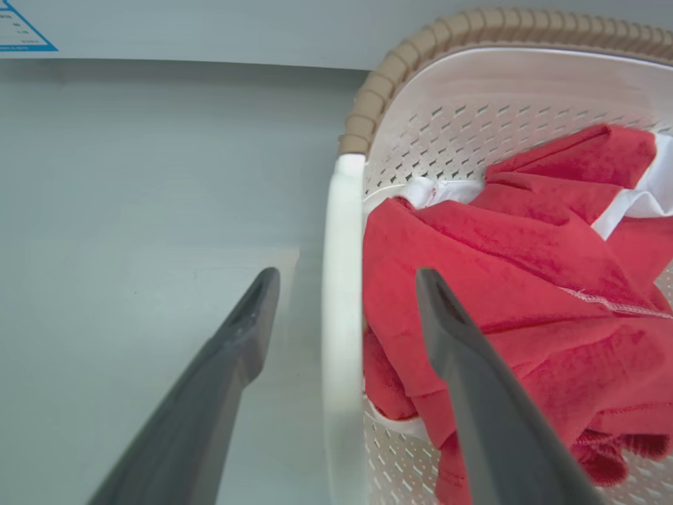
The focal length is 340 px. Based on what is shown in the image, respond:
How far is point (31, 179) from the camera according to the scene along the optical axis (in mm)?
249

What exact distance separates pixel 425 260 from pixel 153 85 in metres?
0.24

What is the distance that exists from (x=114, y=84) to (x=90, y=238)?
0.379 ft

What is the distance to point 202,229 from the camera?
0.861 ft

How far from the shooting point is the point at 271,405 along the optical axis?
258 millimetres

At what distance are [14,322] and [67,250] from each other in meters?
0.06

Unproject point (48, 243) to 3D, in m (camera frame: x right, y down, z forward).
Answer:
(-0.205, -0.006, 0.244)

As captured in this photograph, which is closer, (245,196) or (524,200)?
(524,200)

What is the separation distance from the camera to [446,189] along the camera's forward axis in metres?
0.23

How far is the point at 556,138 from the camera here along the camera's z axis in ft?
0.69

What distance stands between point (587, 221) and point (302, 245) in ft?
0.60

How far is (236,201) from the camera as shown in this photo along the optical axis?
267mm

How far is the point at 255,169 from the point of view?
0.27 meters

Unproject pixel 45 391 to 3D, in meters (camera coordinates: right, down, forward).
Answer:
(-0.202, 0.097, 0.231)

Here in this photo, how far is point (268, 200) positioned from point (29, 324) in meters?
0.19

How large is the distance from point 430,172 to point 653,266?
0.507 ft

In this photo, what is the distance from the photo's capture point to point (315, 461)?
0.26 m

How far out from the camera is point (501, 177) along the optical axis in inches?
8.60

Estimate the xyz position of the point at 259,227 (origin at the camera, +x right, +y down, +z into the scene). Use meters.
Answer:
(-0.059, -0.019, 0.268)
